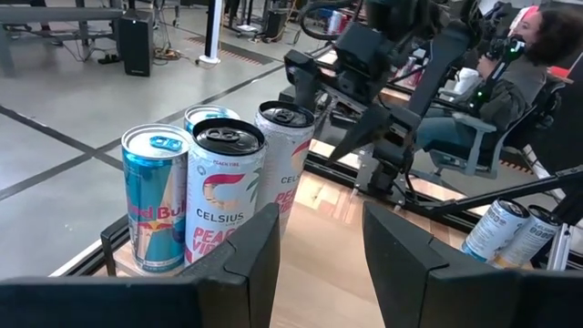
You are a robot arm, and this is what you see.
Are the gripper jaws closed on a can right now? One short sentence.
No, the jaws are open with nothing between them.
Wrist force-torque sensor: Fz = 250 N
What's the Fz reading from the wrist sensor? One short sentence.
The wrist sensor reads an Fz of 250 N.
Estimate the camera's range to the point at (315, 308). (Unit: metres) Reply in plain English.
The camera is separated from the point at (315, 308) by 0.282 m.
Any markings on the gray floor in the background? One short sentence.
Yes, dark straight lines run across the gray floor.
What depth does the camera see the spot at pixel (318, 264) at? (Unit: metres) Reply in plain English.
From the lens, the spot at pixel (318, 264) is about 0.330 m away.
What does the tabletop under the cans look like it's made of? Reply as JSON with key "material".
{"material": "wood"}
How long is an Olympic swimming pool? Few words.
50 meters
